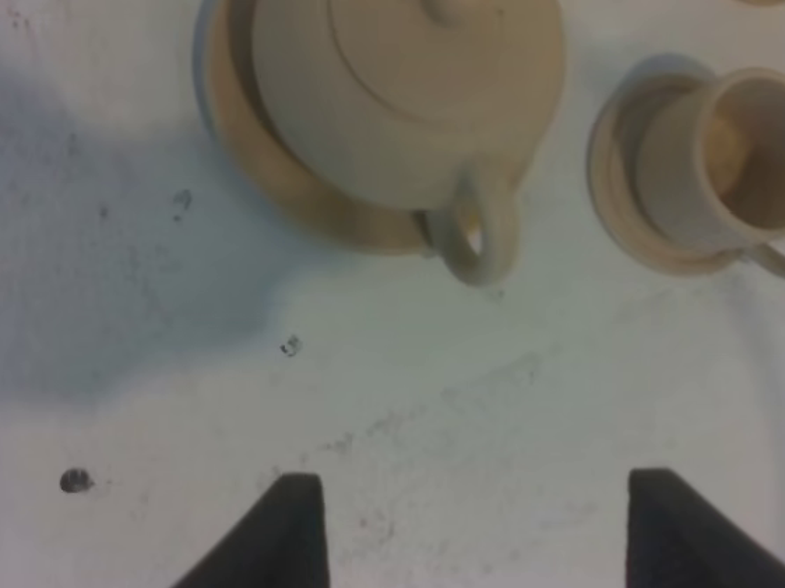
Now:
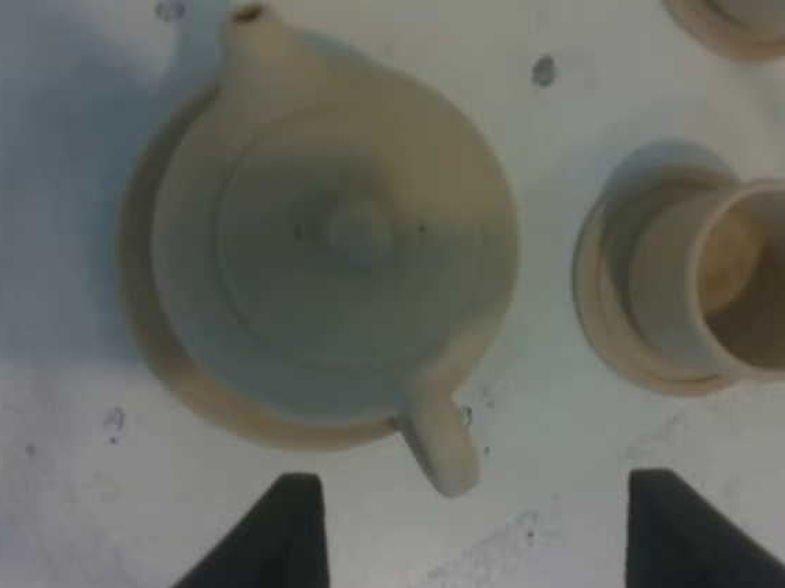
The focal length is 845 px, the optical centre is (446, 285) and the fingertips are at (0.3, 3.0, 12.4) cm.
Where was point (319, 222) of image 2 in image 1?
out of view
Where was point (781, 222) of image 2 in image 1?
[769, 121]
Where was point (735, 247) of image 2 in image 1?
[725, 152]
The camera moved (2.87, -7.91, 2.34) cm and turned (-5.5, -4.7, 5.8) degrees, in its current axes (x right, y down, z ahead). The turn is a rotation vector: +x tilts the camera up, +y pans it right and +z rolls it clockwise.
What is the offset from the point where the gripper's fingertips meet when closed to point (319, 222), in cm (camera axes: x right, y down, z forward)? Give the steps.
Match in image 1: out of view, so can't triangulate
Depth by eye ≈ 17.8 cm
Right of the camera = (x - centre x) * depth / focal length = (319 - 446) * 17.8 / 845 = -2.7 cm
Down from the camera = (y - centre y) * depth / focal length = (222 - 285) * 17.8 / 845 = -1.3 cm
Offset = (right, down, depth) - fingertips = (-2.7, -1.3, 17.8) - (0.3, 3.0, 12.4) = (-3.0, -4.3, 5.4) cm
If I closed now, would that point be between the fingertips? no
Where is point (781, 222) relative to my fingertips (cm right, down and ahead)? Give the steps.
Match in image 1: (769, 121)
Lens distortion: small
Without the rotation = (769, 121) rotated by (5.5, 4.7, -5.8) degrees = (837, -10)
Shift in y = -10 - 222 = -232 px
Pixels from centre = -10 - 285 = -295 px
Depth = (focal length * move down - pixels from centre * move ahead) / shift = (845 * (-7.91) - (-295) * 2.34) / (-232) = (-6683.95 - (-690.3)) / (-232) = -5993.65 / (-232) = 25.8 cm
Right of the camera = (x - centre x) * depth / focal length = (781 - 446) * 25.8 / 845 = 10.2 cm
Down from the camera = (y - centre y) * depth / focal length = (222 - 285) * 25.8 / 845 = -1.9 cm
Offset = (right, down, depth) - fingertips = (10.2, -1.9, 25.8) - (0.3, 3.0, 12.4) = (9.9, -4.9, 13.4) cm
If I closed now, would that point be between the fingertips? no
